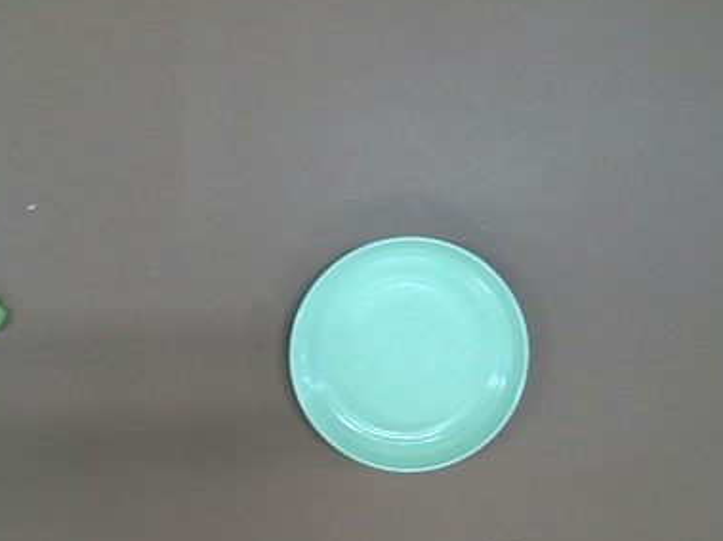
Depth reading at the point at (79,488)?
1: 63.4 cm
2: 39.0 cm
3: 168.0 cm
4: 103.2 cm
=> 1: 63.4 cm
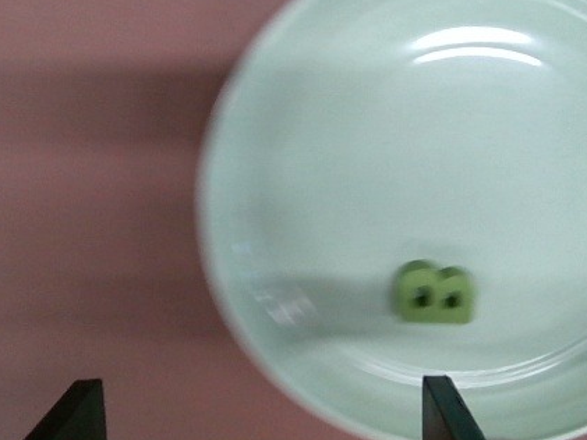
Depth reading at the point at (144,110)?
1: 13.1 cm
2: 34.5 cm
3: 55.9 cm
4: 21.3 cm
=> 4: 21.3 cm
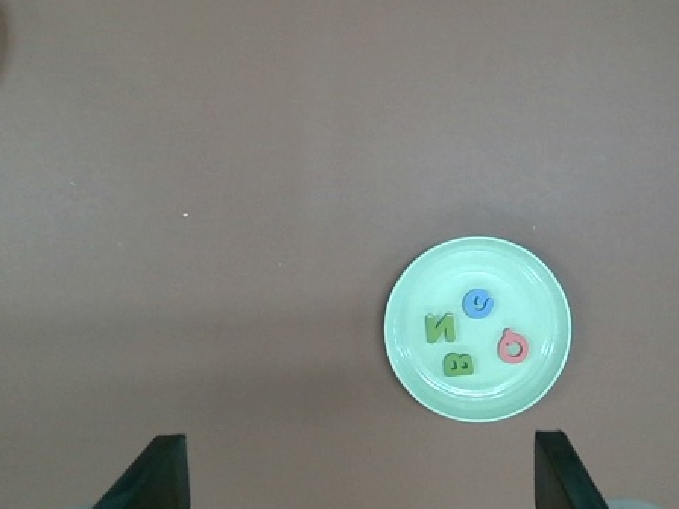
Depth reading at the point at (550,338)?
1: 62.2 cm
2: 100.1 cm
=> 1: 62.2 cm
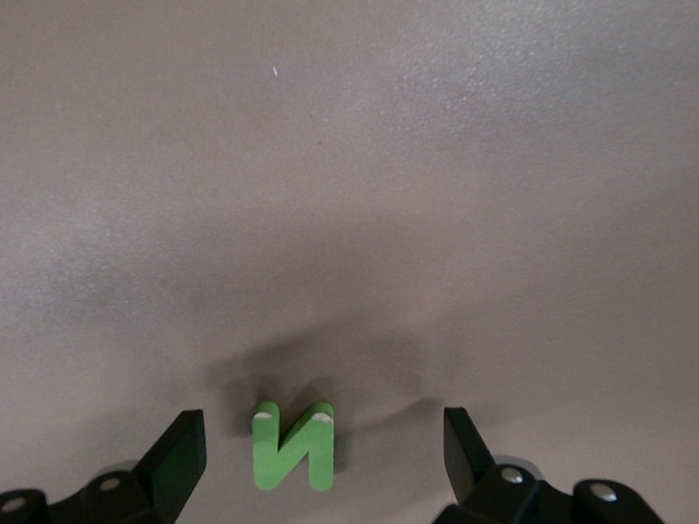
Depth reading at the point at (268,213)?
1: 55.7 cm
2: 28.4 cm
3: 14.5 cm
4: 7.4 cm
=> 3: 14.5 cm
